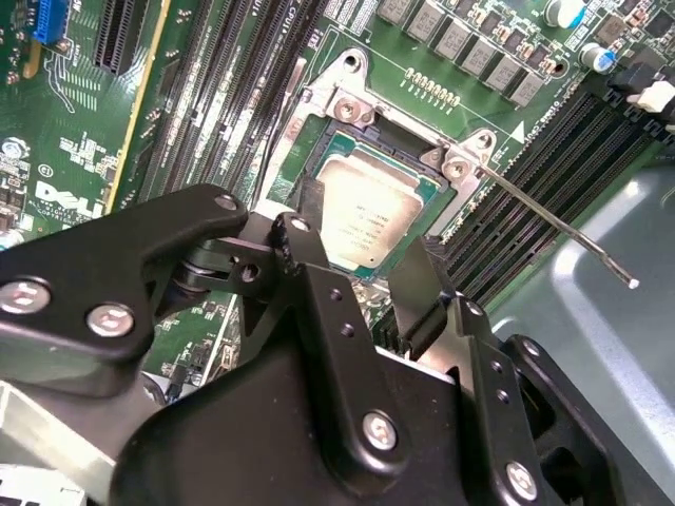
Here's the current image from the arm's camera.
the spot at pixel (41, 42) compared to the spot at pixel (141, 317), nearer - The spot at pixel (141, 317).
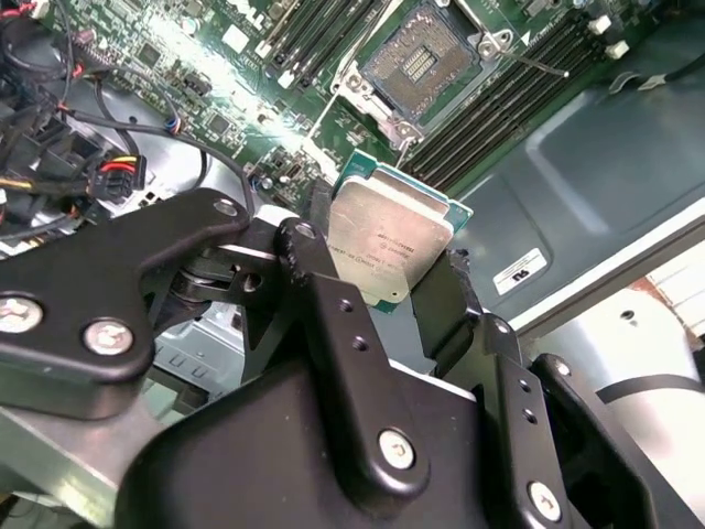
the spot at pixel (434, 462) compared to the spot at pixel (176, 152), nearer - The spot at pixel (434, 462).
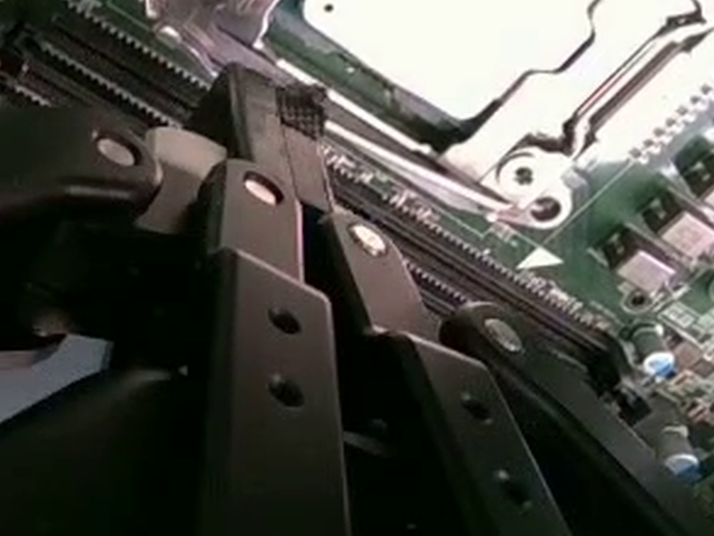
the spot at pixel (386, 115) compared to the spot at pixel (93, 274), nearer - The spot at pixel (93, 274).
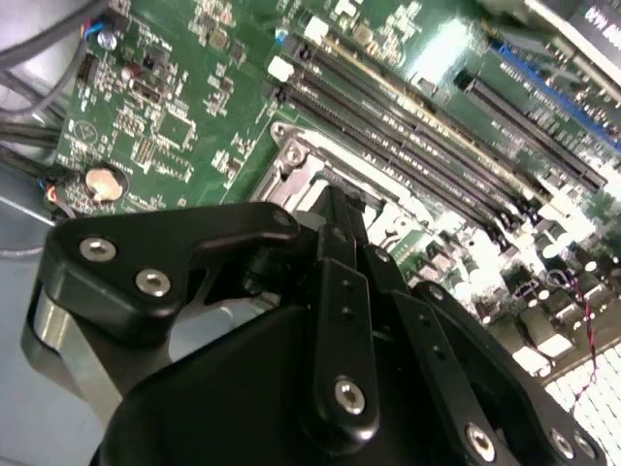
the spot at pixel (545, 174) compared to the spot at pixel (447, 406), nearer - The spot at pixel (447, 406).
